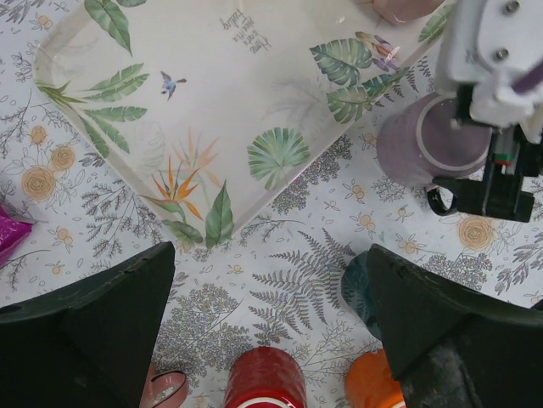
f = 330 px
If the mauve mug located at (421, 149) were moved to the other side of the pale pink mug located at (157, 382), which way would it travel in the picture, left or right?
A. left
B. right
A. left
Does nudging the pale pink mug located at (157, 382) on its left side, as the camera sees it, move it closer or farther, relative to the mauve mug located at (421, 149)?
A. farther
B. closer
B. closer
